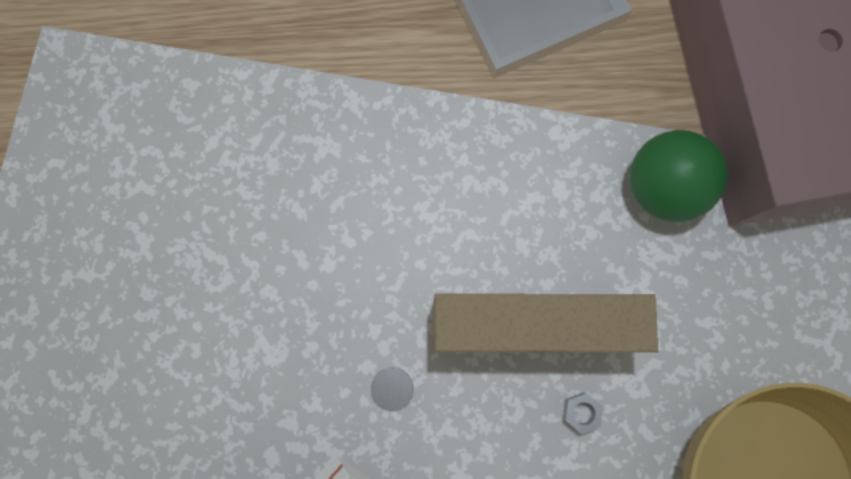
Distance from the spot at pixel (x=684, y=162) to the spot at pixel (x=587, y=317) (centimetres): 8.1
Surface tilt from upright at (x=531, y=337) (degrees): 90
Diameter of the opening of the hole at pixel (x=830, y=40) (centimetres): 1.1
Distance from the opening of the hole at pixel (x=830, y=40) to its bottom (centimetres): 0.4
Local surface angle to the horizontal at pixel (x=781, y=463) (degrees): 0
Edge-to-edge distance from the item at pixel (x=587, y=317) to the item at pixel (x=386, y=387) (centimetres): 1.6
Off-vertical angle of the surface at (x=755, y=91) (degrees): 90
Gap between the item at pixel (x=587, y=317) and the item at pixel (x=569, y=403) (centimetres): 1.8
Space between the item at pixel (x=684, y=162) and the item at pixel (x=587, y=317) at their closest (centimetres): 3.9
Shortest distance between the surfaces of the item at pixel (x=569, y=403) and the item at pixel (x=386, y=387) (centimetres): 7.1
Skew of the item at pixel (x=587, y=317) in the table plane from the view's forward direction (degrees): 90
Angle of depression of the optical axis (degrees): 81
